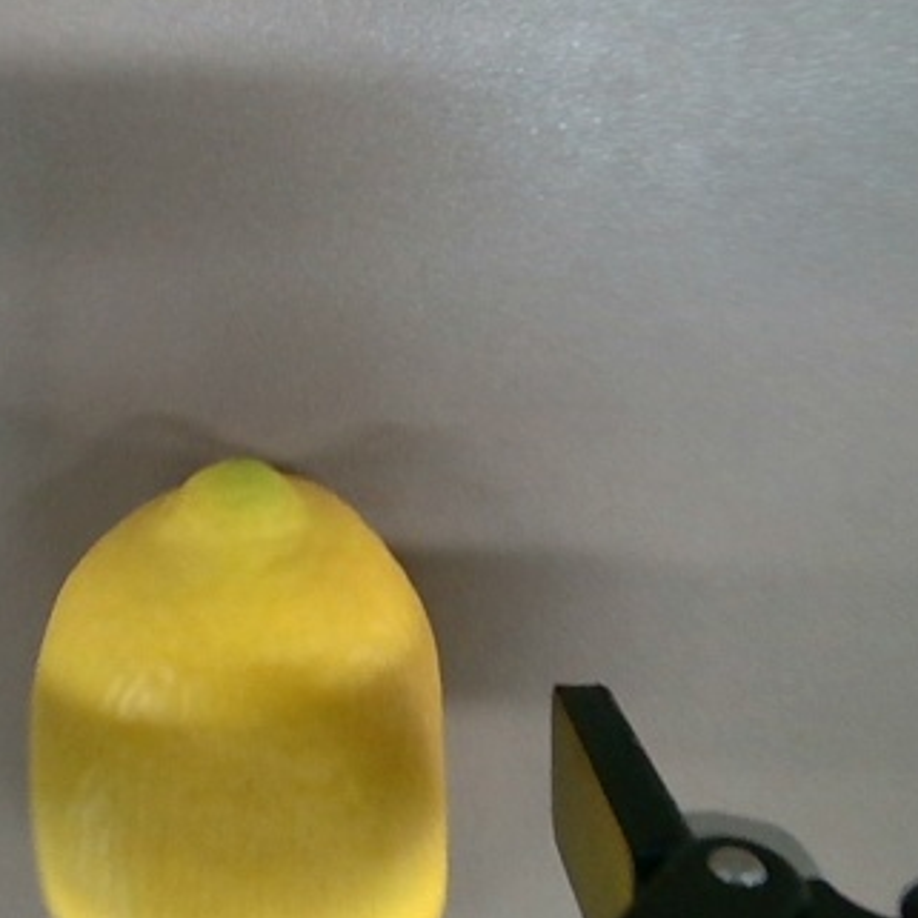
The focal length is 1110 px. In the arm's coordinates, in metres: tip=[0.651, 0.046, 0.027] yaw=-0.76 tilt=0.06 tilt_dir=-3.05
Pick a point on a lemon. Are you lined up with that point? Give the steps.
Lemon: pixel (241, 730)
Where the gripper would land: (226, 707)
Offset right in the image: about 0.005 m
Offset up in the image: about 0.011 m (as if seen from straight overhead; perspective puts the point's pixel below the landing spot)
Image right, in the arm's axes = (cos(yaw), sin(yaw)) = (cos(-0.76), sin(-0.76)) = (0.725, -0.689)
Image up, in the arm's axes = (-sin(yaw), cos(yaw)) = (0.689, 0.725)
Move = offset right * image right + offset up * image up = 0.005 * (0.725, -0.689) + 0.011 * (0.689, 0.725) = (0.011, 0.005) m
Goal = tip + move = (0.651, 0.046) + (0.011, 0.005) = (0.662, 0.051) m
Distance to move = sqrt(0.011^2 + 0.005^2) = 0.012 m
Lined up (within 0.02 m)? 0.012 < 0.02, so yes
